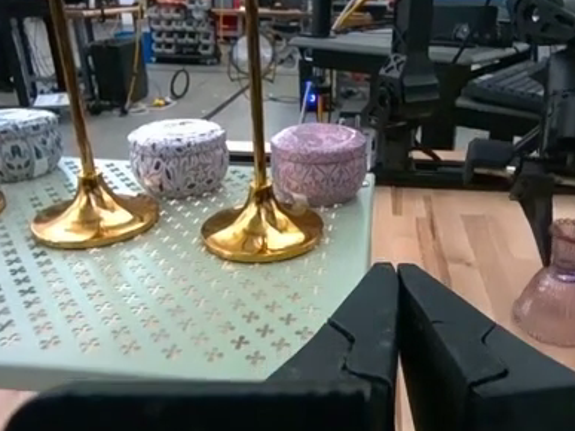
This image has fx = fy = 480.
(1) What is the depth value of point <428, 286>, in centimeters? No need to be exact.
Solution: about 9 centimeters
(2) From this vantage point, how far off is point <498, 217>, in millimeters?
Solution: about 593 millimeters
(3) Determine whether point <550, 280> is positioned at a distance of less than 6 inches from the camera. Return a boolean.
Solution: false
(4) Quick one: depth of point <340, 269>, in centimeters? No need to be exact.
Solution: about 24 centimeters
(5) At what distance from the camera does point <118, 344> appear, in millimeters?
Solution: about 195 millimeters
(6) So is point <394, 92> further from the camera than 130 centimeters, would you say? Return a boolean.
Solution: false
